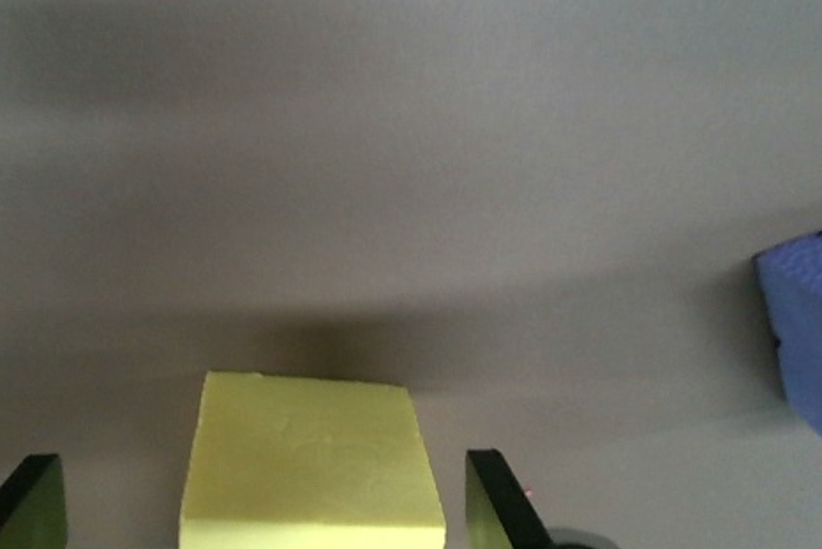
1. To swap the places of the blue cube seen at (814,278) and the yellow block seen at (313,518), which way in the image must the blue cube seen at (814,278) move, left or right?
left
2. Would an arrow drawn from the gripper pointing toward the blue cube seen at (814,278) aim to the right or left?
right
